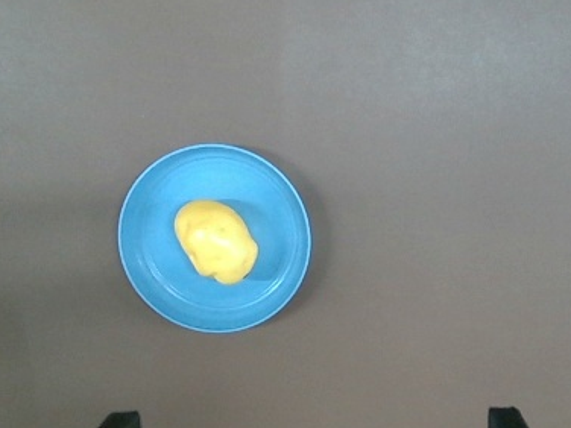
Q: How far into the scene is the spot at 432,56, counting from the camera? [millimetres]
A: 577 millimeters
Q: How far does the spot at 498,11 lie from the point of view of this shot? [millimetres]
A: 561 millimeters
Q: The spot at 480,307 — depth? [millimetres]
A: 616 millimeters
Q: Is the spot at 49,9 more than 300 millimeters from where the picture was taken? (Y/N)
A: Y
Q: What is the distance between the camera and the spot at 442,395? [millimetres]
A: 639 millimeters
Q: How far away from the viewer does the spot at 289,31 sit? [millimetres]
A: 590 millimeters
